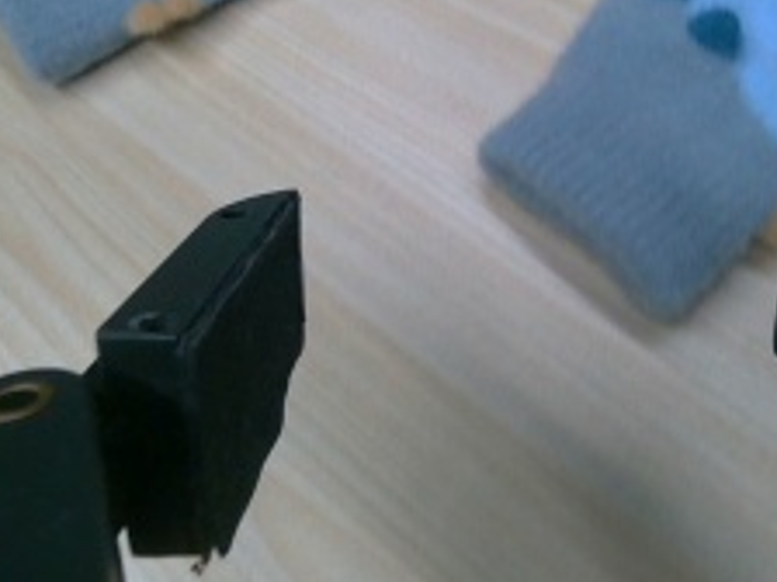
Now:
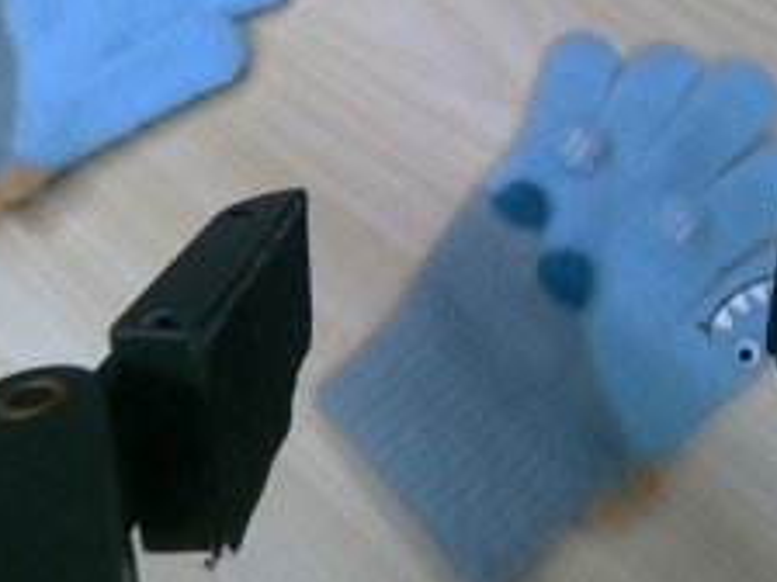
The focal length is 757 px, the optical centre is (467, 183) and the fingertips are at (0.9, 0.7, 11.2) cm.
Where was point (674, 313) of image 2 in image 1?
out of view
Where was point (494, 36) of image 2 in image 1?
out of view
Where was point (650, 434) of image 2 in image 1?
out of view
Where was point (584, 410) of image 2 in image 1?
[751, 142]
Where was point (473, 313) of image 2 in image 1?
[629, 70]
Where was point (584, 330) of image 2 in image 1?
[740, 79]
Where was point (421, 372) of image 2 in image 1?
[586, 115]
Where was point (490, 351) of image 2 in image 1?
[650, 99]
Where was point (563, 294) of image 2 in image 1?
[717, 46]
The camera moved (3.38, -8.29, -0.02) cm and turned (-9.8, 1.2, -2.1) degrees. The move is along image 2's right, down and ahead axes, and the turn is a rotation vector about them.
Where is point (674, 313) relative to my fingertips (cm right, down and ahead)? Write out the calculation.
Match in image 1: out of view, so can't triangulate
Depth by eye: about 16.8 cm
Right of the camera = (x - centre x) * depth / focal length = (674 - 467) * 16.8 / 757 = 4.6 cm
Down from the camera = (y - centre y) * depth / focal length = (313 - 183) * 16.8 / 757 = 2.9 cm
Offset = (right, down, depth) - fingertips = (4.6, 2.9, 16.8) - (0.9, 0.7, 11.2) = (3.7, 2.2, 5.6) cm
Between the fingers? no
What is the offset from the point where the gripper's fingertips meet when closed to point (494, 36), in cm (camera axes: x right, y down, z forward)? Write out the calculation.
Match in image 1: out of view, so can't triangulate
Depth by eye: about 20.5 cm
Right of the camera = (x - centre x) * depth / focal length = (494 - 467) * 20.5 / 757 = 0.7 cm
Down from the camera = (y - centre y) * depth / focal length = (36 - 183) * 20.5 / 757 = -4.0 cm
Offset = (right, down, depth) - fingertips = (0.7, -4.0, 20.5) - (0.9, 0.7, 11.2) = (-0.2, -4.7, 9.3) cm
Between the fingers? no
